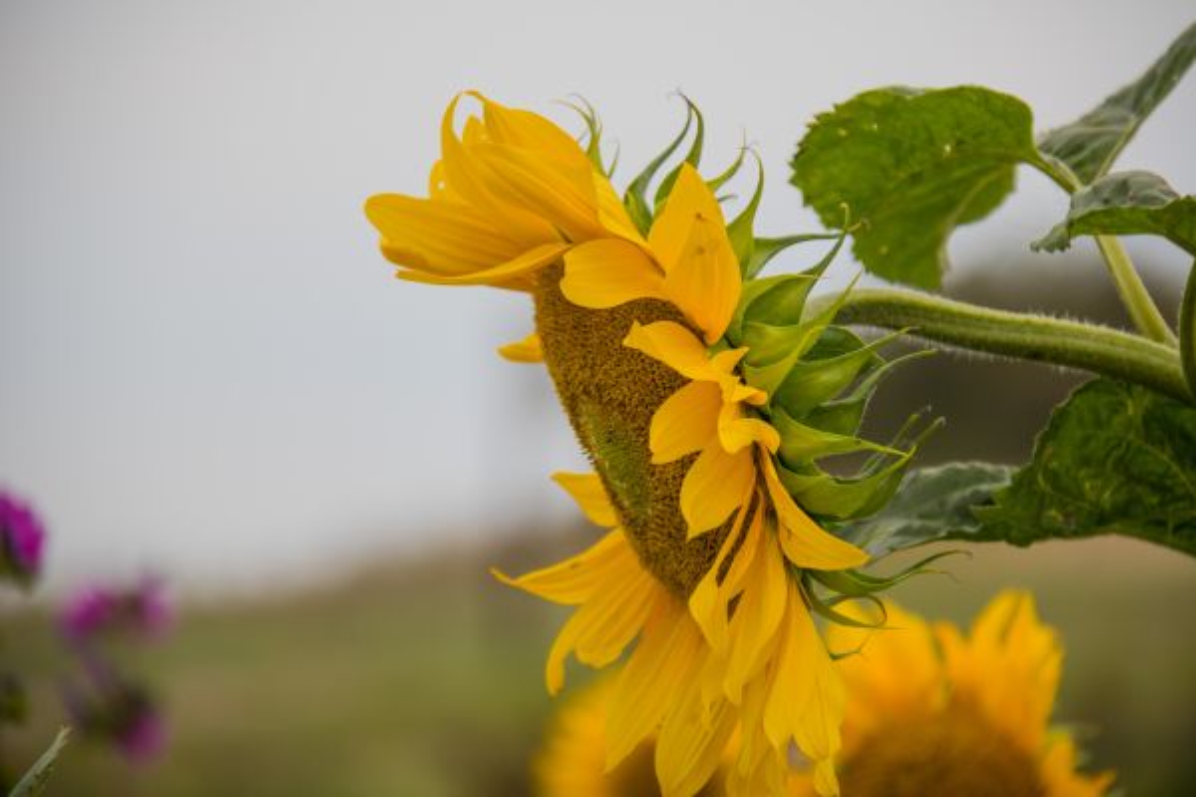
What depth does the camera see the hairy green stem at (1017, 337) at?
55.5 cm.
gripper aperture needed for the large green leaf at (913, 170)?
Probably around 6.7 cm.
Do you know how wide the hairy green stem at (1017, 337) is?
My estimate is 1.1 cm.
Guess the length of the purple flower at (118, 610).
Looks like 5.1 cm.
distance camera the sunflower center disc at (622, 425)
Maybe 57.4 cm.
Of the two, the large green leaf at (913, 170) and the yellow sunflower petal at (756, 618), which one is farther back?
I think the large green leaf.
